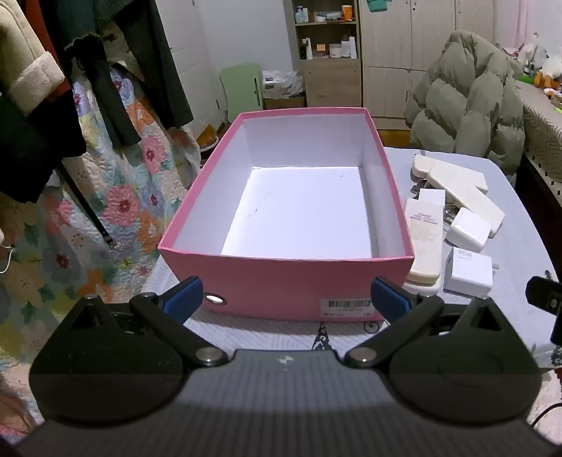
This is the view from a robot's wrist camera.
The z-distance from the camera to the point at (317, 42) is 170.9 centimeters.
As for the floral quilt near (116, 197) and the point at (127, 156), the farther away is the point at (127, 156).
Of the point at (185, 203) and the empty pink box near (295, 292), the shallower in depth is the empty pink box near (295, 292).
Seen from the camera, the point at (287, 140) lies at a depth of 40.8 centimeters.
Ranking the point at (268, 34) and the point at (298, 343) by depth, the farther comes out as the point at (268, 34).
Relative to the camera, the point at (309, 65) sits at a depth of 173.1 centimeters.
